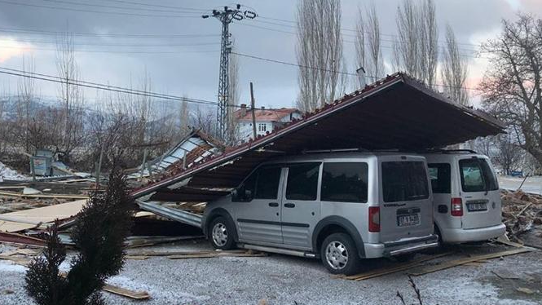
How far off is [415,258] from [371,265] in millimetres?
1076

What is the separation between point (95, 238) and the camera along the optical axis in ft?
11.4

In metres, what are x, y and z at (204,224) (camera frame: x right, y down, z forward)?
(-1.32, 1.42, 10.09)

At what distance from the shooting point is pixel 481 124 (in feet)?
32.9

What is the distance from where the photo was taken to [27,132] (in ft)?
108

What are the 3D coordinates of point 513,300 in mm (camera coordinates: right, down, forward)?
(3051, 1865, 6563)

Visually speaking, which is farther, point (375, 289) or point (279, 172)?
point (279, 172)

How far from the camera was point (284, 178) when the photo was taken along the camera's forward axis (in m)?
8.82

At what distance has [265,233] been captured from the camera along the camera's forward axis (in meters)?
8.96

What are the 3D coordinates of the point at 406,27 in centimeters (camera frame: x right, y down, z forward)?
(1181, -1093, 4486)

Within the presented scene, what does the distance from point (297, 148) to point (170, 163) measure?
12337 millimetres

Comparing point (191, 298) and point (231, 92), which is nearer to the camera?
point (191, 298)

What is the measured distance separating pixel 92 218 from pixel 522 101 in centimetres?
4708

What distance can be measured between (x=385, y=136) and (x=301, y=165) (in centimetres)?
252

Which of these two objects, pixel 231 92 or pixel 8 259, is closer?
pixel 8 259

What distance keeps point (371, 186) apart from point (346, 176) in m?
0.50

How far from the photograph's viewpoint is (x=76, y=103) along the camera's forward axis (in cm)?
3647

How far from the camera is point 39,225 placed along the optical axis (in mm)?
10594

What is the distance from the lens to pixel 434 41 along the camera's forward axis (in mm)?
45355

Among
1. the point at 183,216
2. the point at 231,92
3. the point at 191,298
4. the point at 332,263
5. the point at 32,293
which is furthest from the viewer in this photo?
the point at 231,92

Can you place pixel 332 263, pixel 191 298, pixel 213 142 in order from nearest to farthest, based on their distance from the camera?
pixel 191 298, pixel 332 263, pixel 213 142

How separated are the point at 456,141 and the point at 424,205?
375cm

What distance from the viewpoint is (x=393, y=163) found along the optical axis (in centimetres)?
793
